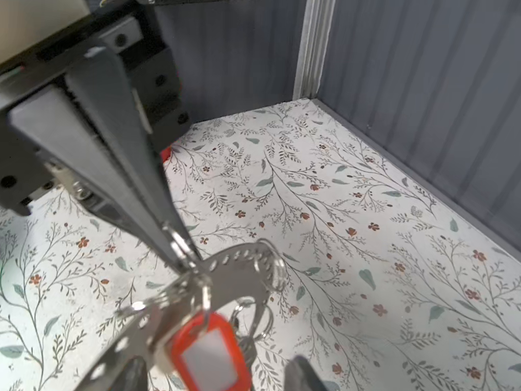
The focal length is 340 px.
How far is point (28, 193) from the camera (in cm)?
15.9
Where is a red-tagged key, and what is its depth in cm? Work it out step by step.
Pixel: (210, 369)
Edge pixels: (183, 381), (240, 347)
Size in pixels = √((240 − 183)² + (381 − 347)²) = 66 px
Physical size ≈ 2.1 cm
Distance from the camera = focal length × physical size / size in pixels = 340 × 2.1 / 66 = 10.8 cm
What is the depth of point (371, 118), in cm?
75.8
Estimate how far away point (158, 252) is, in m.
0.116
